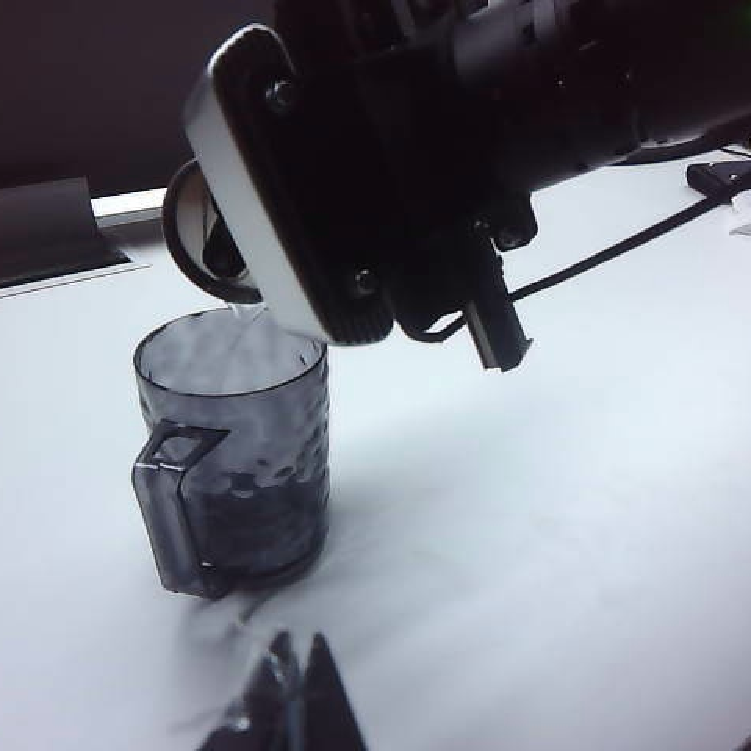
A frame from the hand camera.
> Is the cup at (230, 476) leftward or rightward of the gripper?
left
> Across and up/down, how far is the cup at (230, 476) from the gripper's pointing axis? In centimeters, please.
4 to the left, then 8 down
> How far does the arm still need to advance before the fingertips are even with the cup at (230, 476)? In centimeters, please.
15
